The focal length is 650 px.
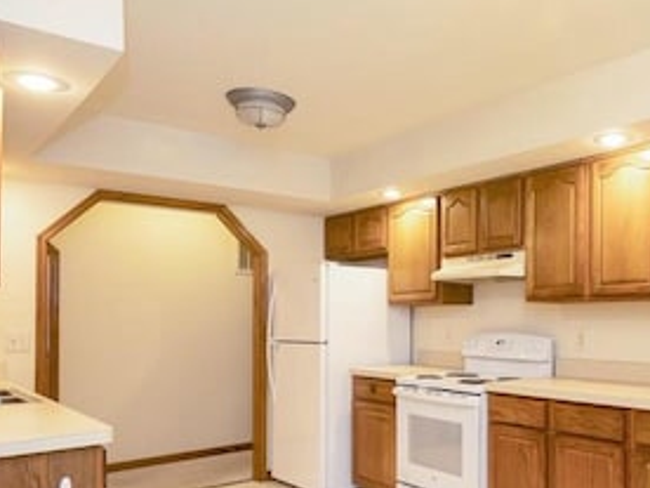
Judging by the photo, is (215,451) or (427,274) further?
(215,451)

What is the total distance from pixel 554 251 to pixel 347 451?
6.93ft

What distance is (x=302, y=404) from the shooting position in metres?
4.67

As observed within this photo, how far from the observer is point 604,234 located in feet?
10.1

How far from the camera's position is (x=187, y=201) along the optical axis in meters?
5.01

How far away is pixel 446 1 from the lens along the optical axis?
2.49 meters

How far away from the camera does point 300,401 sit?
470 cm

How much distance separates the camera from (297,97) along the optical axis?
3.65m

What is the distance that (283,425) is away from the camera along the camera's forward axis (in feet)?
16.1

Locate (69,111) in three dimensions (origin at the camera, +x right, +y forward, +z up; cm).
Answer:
(-99, 312, 51)

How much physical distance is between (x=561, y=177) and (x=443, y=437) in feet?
5.18

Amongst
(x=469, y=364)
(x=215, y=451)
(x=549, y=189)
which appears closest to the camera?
(x=549, y=189)

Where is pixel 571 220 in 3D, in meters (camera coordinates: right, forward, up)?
(1.29, 3.29, 0.13)

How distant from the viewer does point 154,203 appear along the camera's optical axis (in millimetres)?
4928

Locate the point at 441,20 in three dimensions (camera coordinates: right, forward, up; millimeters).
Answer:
(477, 2645, 859)

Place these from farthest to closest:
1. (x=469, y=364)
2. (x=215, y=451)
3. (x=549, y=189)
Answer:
(x=215, y=451) > (x=469, y=364) > (x=549, y=189)

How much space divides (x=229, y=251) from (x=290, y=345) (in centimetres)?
195

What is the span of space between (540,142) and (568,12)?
0.80m

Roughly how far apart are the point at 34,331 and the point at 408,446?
2.37m

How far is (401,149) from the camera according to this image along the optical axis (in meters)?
4.18

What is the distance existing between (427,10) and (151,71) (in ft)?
4.79

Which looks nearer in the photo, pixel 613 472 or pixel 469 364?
pixel 613 472

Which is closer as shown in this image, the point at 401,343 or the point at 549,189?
the point at 549,189
